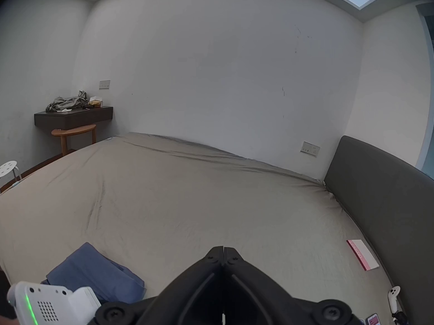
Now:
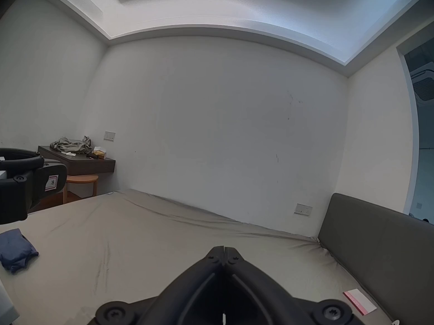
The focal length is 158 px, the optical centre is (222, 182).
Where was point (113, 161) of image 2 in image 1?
[111, 108]
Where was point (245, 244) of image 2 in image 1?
[247, 179]
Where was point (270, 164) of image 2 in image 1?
[276, 97]
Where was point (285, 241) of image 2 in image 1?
[289, 179]
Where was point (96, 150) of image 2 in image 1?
[92, 100]
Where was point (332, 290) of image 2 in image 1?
[335, 237]
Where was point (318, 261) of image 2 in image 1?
[323, 204]
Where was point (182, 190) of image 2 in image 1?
[182, 127]
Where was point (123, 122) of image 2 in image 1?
[117, 68]
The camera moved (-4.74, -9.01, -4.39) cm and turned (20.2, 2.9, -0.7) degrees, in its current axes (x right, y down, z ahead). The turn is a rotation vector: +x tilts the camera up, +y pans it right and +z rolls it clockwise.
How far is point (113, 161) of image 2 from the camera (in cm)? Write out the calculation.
In image 1: (111, 108)
Lens distortion: too large to triangulate
Depth ~ 146.6 cm
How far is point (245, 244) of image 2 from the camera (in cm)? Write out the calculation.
In image 1: (247, 179)
Lens distortion: small
With the camera's turn undone = (247, 179) rotated by (-20.2, -2.9, 0.7) degrees = (240, 237)
Disparity in y = 237 - 244 = -7 px, too small to triangulate
Depth ~ 99.7 cm
